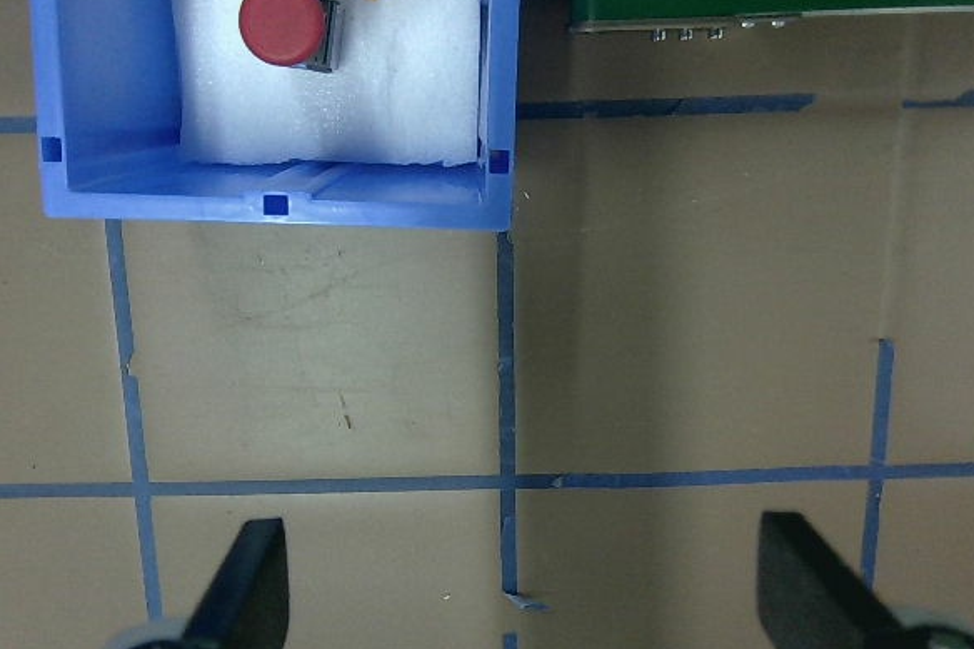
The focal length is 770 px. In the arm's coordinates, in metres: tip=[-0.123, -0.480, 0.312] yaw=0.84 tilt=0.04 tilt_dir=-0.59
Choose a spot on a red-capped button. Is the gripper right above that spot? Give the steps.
Red-capped button: at (282, 20)
Where the gripper would land: (477, 271)
Error right in the image: about -0.087 m
Error up in the image: about 0.134 m
Image right, in the arm's axes = (cos(yaw), sin(yaw)) = (cos(0.84), sin(0.84)) = (0.667, 0.745)
Image up, in the arm's axes = (-sin(yaw), cos(yaw)) = (-0.745, 0.667)
Move = error right * image right + error up * image up = -0.087 * (0.667, 0.745) + 0.134 * (-0.745, 0.667) = (-0.158, 0.025) m
Target = tip + move = (-0.123, -0.480) + (-0.158, 0.025) = (-0.281, -0.455) m
Distance to move = sqrt((-0.158)^2 + 0.025^2) = 0.160 m
Lined up (within 0.02 m)? 0.160 >= 0.02, so no
